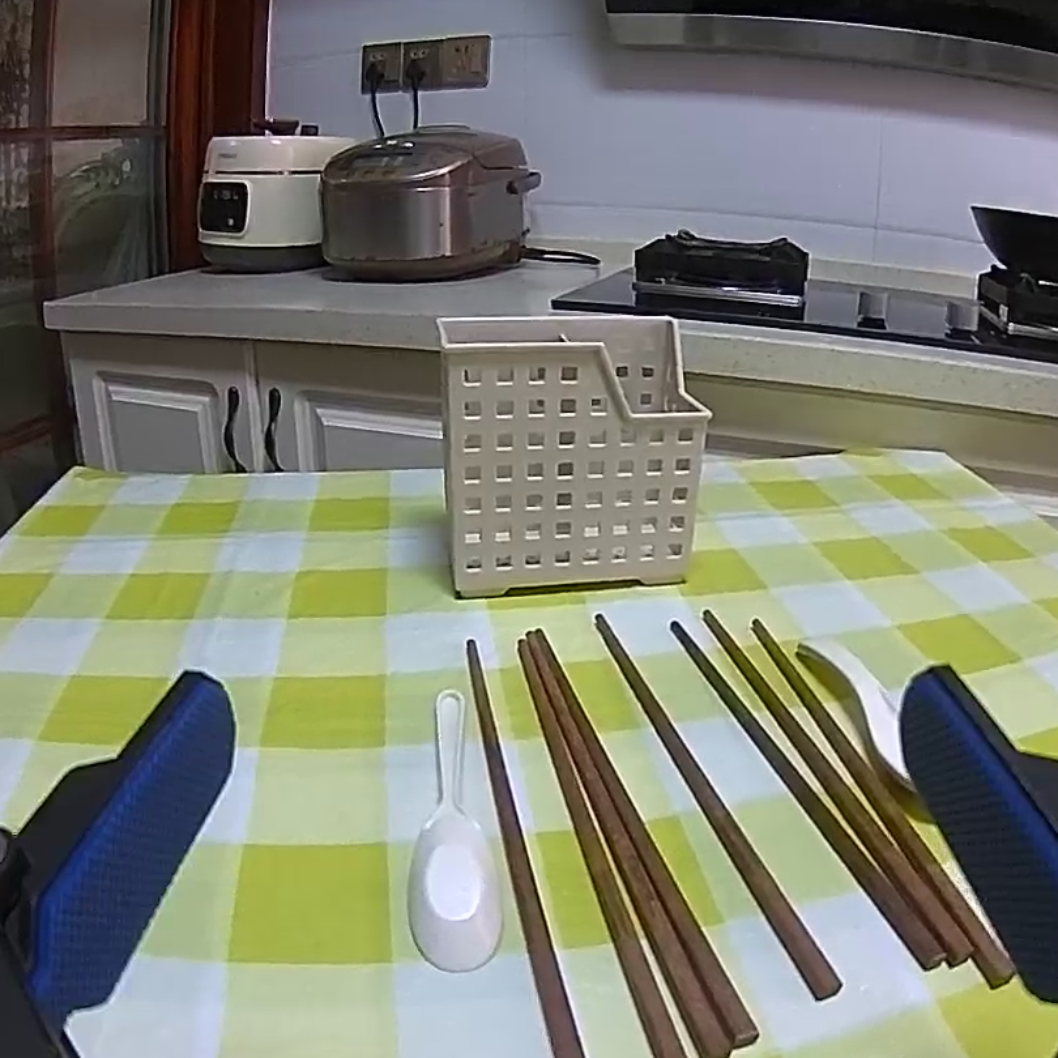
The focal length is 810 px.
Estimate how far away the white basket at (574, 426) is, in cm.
45.1
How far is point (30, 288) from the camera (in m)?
1.13
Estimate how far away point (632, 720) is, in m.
0.35
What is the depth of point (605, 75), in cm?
126.4
